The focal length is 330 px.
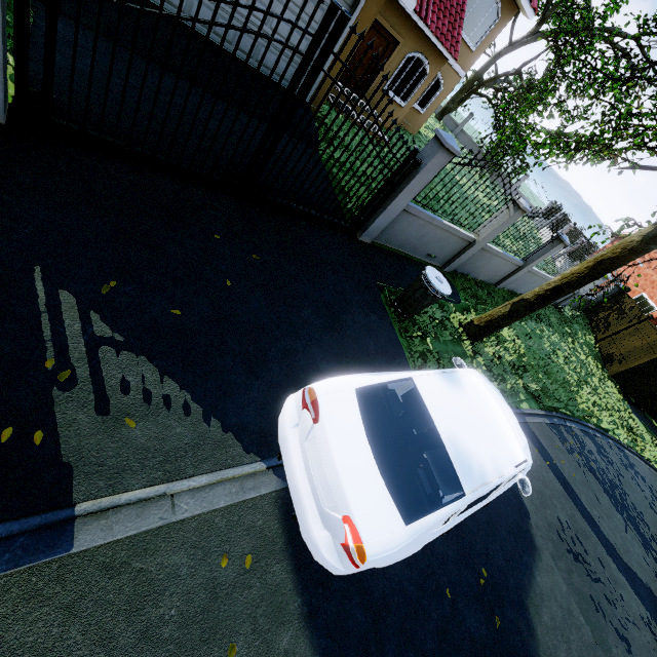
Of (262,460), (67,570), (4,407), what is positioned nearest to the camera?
(67,570)

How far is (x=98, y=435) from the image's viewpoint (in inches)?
104

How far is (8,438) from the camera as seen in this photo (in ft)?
7.65

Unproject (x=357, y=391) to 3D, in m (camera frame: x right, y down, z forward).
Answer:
(0.29, 0.62, 3.24)

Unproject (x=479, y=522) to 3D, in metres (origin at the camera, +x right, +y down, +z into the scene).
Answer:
(2.23, 2.85, 4.84)

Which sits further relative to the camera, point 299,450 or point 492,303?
point 492,303

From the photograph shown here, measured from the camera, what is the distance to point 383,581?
3451 mm

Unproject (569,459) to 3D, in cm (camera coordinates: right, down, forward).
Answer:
(581, 316, 793)

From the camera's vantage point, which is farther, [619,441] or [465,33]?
[465,33]

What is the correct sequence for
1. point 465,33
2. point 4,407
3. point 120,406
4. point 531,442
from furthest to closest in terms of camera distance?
point 465,33, point 531,442, point 120,406, point 4,407

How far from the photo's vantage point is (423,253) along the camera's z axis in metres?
8.77

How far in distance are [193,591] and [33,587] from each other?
3.31ft

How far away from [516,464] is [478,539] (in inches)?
73.7

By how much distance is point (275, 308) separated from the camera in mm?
4551

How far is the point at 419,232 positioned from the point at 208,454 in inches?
269

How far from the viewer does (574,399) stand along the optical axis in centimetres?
1038

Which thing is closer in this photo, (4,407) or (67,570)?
(67,570)

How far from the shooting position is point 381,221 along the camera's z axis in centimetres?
696

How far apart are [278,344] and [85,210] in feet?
8.45

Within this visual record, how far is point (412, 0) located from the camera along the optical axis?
7.18 meters

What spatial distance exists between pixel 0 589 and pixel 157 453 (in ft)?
3.66

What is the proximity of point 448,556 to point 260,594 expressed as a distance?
2.58 metres

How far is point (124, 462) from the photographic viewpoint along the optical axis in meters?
2.68
